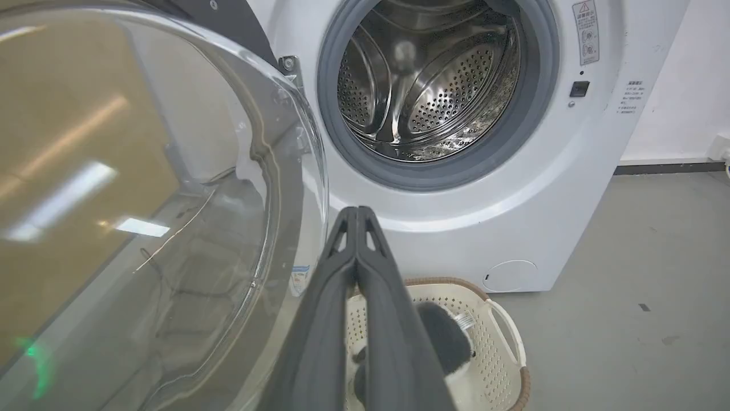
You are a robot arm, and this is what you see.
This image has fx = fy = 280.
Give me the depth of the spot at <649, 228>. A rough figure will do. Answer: 0.80 m
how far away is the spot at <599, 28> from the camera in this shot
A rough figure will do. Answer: 0.34 m
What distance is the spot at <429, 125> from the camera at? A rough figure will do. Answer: 0.81 m
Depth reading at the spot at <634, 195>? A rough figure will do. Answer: 0.93 m
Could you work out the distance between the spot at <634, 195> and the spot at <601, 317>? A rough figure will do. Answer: 0.60 m
